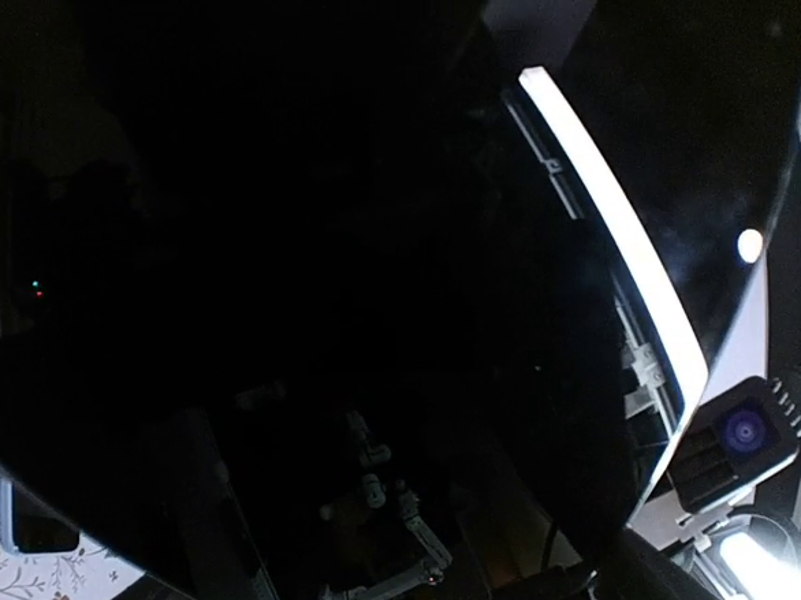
[INFO] gripper lateral delta to the phone at (30, 529) (inches; positive means right): -10.2
[INFO] the phone at (30, 529) depth (from camera) (inches): 8.6
